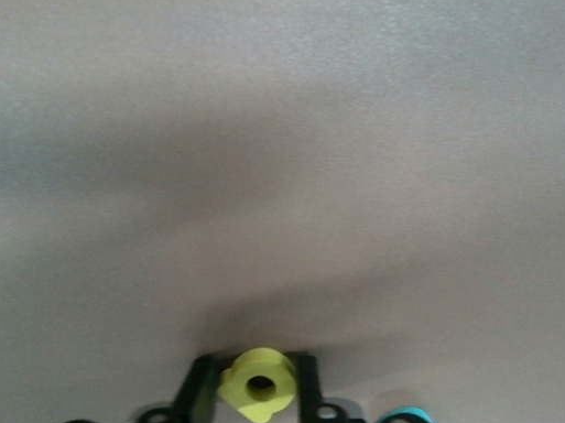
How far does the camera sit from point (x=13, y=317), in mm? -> 143mm
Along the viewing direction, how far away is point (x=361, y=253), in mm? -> 147mm
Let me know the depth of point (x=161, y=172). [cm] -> 13.3cm
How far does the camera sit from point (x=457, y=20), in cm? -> 12.8cm
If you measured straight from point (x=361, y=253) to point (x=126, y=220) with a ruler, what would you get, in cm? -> 7.9cm
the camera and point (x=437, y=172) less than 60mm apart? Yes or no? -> no
